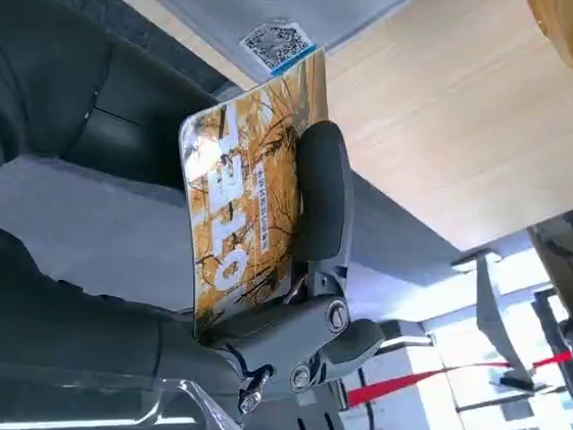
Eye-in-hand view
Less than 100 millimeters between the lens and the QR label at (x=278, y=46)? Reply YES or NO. NO
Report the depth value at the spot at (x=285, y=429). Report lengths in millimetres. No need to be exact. 935 millimeters
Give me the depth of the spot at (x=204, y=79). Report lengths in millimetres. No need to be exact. 1204 millimeters
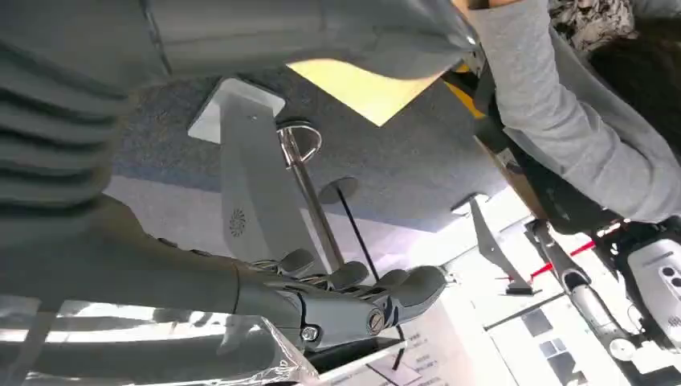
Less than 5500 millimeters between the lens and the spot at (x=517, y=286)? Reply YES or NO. YES
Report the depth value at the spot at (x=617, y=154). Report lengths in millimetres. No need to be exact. 550 millimeters
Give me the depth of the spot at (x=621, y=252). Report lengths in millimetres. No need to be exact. 1376 millimeters
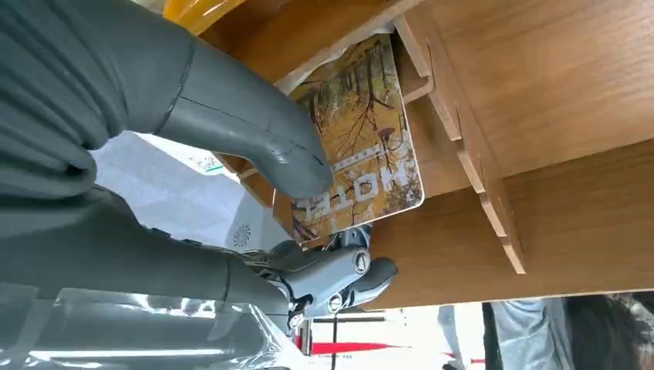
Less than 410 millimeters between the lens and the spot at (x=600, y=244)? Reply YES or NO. YES
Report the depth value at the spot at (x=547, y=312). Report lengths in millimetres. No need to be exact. 646 millimeters
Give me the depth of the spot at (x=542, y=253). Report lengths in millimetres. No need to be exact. 181 millimeters
